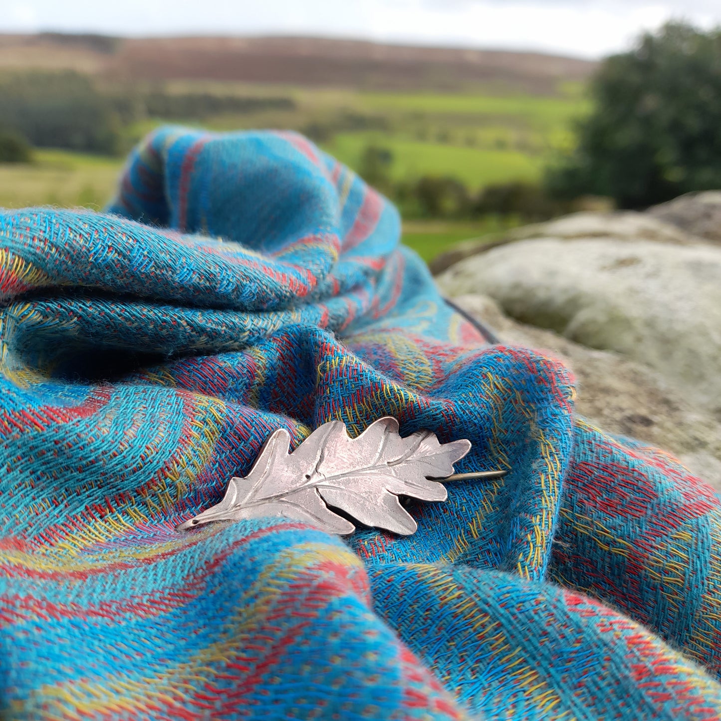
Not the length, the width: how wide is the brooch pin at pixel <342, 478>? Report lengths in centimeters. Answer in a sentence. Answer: Side to side, the width of the brooch pin at pixel <342, 478> is about 3.1 cm.
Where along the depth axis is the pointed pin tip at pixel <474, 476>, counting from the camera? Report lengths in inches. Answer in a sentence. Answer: The pointed pin tip at pixel <474, 476> sits 8.7 in from the camera.
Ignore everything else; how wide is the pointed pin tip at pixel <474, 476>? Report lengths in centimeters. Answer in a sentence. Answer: The true width of the pointed pin tip at pixel <474, 476> is 0.2 cm.
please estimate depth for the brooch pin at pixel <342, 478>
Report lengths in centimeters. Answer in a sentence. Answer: The distance between the lens and the brooch pin at pixel <342, 478> is 21.8 cm.
